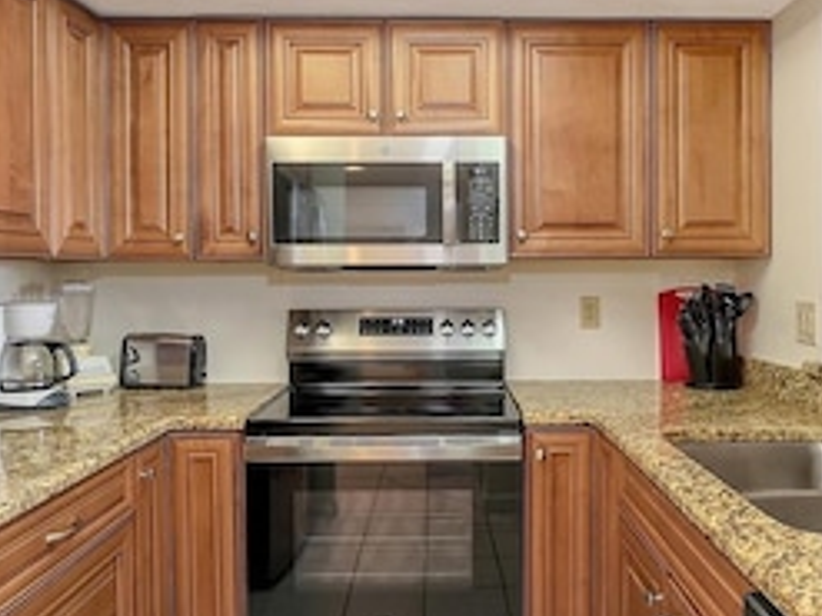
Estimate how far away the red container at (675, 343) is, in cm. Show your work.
Edges: (675, 288), (675, 384)
True span ≈ 33.3 cm
Apparent span = 384 - 288 = 96 px
Focal length ≈ 830 px
Distance from the camera = focal length × true span / apparent span = 830 × 33.3 / 96 = 287.9 cm
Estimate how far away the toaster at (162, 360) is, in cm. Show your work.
Edges: (118, 360), (206, 360)
True span ≈ 29.4 cm
Apparent span = 206 - 118 = 88 px
Distance from the camera = focal length × true span / apparent span = 830 × 29.4 / 88 = 277.3 cm
